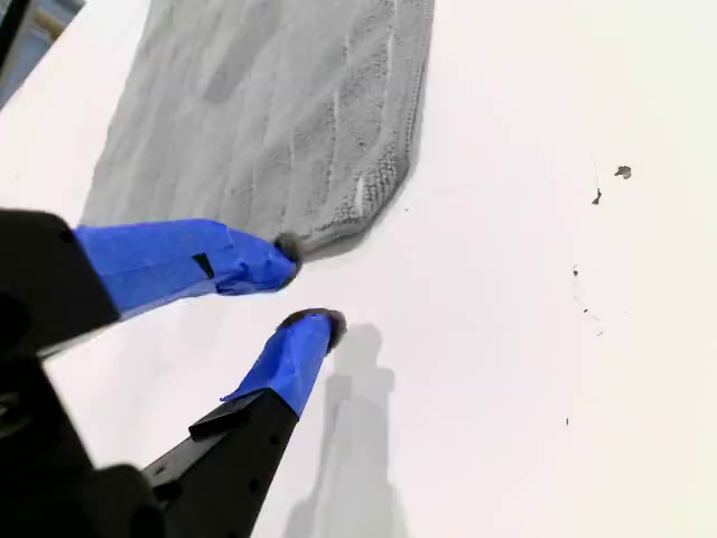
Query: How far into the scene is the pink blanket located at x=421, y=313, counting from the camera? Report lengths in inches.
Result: Not in the image
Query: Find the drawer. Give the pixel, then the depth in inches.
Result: No drawer visible
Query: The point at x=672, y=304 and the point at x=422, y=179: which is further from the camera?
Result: The point at x=422, y=179
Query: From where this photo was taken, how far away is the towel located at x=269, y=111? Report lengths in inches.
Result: About 9 in
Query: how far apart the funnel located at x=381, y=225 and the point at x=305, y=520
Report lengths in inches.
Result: No funnel visible
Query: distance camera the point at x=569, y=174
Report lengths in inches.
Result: About 5 in
